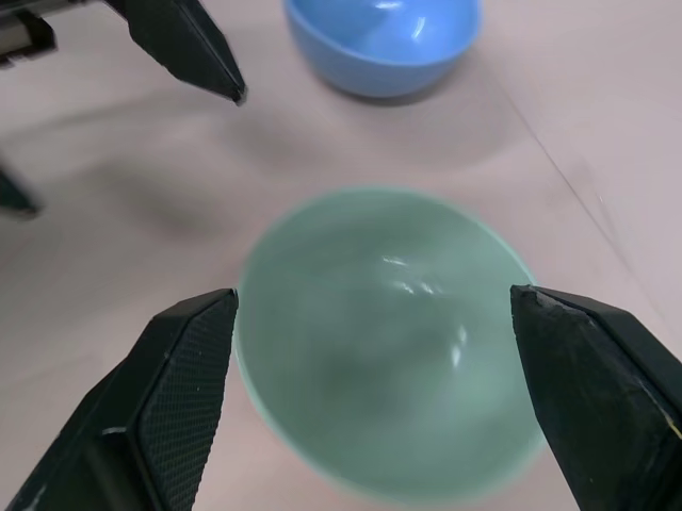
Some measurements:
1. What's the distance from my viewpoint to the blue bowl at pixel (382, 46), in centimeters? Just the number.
31.6
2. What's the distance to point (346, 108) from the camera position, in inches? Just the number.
11.8
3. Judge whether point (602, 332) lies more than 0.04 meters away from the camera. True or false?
True
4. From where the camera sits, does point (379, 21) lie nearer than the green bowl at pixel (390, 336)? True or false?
False
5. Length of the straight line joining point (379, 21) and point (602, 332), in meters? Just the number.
0.318
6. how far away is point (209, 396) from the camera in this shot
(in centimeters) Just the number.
8.2
